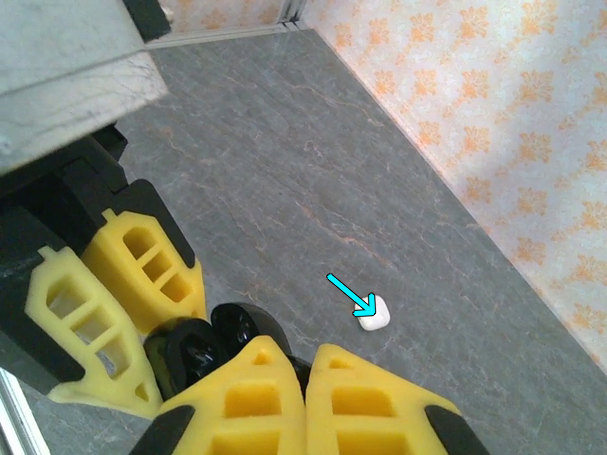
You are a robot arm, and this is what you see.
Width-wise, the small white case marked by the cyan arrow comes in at 0.046 m.
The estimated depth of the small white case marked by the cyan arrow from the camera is 0.505 m.
